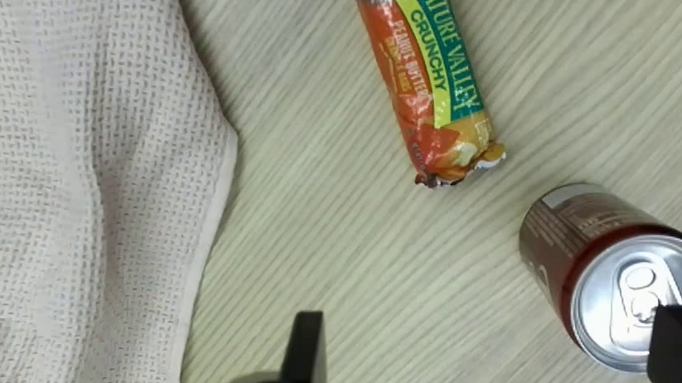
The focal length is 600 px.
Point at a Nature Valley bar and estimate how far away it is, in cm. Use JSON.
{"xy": [431, 73], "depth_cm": 27.3}
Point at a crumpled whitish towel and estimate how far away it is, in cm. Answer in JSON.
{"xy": [29, 221], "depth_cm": 30.2}
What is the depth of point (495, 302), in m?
0.33
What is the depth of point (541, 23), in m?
0.29
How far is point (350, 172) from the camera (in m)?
0.32
